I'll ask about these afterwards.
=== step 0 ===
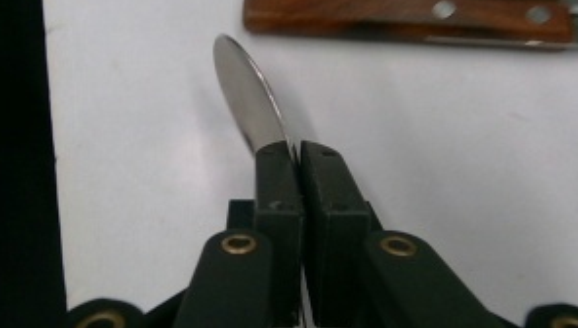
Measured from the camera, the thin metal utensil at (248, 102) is 11.3 cm away.
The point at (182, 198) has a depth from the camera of 11.9 cm.
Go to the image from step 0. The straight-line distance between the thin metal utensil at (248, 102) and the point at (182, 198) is 3.3 cm.
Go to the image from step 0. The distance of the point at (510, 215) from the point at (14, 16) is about 24.1 cm.
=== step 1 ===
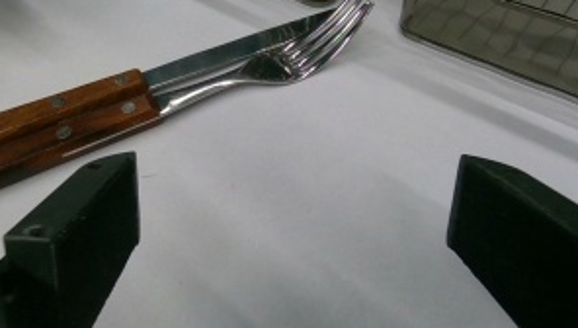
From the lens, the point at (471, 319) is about 12.5 cm away.
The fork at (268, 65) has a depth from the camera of 18.8 cm.
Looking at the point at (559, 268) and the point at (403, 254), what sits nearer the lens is the point at (559, 268).
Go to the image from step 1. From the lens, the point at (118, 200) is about 8.5 cm away.
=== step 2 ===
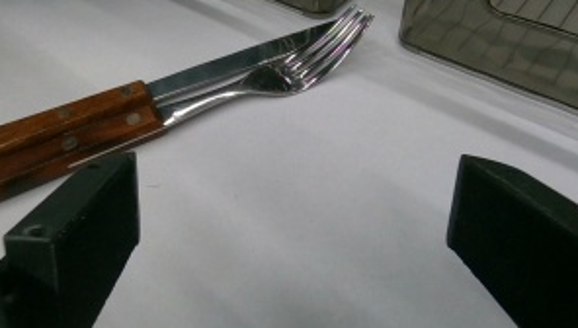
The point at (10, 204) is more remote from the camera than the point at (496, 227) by 7.3 cm.
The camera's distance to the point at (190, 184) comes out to 15.9 cm.
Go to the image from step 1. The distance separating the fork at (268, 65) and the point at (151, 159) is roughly 6.7 cm.
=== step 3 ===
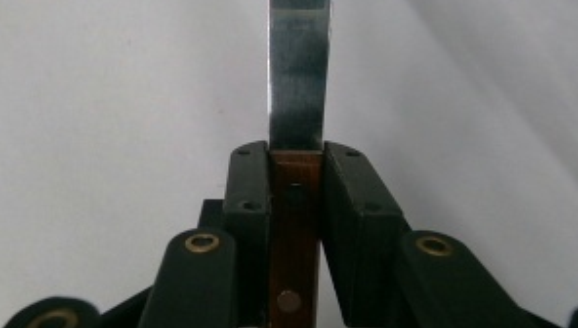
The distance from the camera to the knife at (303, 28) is 8.7 cm.
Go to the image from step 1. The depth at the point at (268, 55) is 19.2 cm.
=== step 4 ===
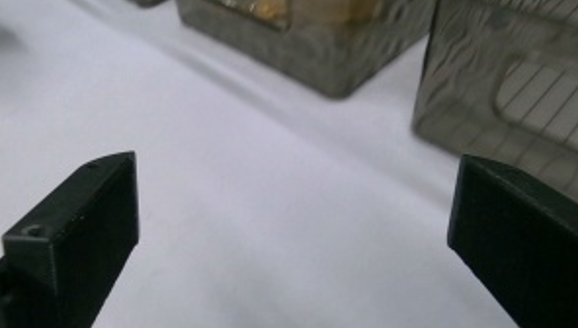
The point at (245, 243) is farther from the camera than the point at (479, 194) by 8.6 cm.
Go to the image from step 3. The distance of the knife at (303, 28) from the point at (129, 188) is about 10.1 cm.
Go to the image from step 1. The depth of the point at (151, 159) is 16.1 cm.
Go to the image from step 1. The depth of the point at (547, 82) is 17.9 cm.
